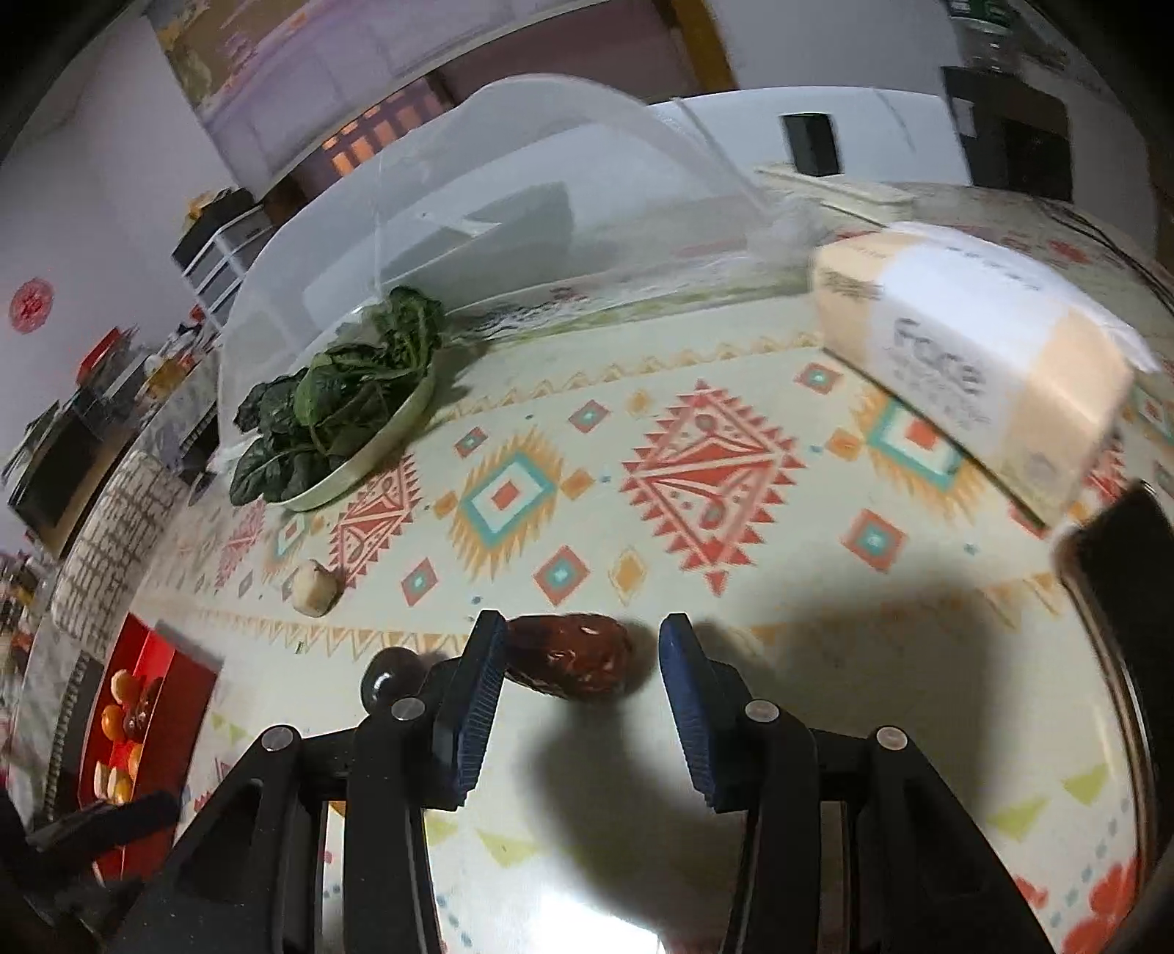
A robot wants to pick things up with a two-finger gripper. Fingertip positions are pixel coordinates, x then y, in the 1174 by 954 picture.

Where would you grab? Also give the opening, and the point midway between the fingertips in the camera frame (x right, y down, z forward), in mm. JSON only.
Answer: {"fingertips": [[296, 633], [343, 557]], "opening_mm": 50, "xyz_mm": [-137, 47, 206]}

